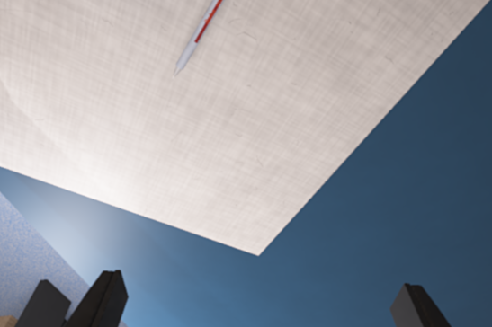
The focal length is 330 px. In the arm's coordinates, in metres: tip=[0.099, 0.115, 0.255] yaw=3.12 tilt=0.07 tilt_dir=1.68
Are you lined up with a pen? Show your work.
Pen: at (202, 26)
Spot straight below the gripper: (254, 68)
Error right in the image ≈ -0.045 m
Error up in the image ≈ 0.035 m
Image right, in the arm's axes = (cos(yaw), sin(yaw)) = (cos(3.12), sin(3.12)) = (-1.000, 0.022)
Image up, in the arm's axes = (-sin(yaw), cos(yaw)) = (-0.022, -1.000)
Move = error right * image right + error up * image up = -0.045 * (-1.000, 0.022) + 0.035 * (-0.022, -1.000) = (0.044, -0.036) m
New position = tip + move = (0.099, 0.115) + (0.044, -0.036) = (0.143, 0.079) m
Distance to move = sqrt(0.044^2 + (-0.036)^2) = 0.057 m
Lined up (within 0.02 m)? 0.057 >= 0.02, so no
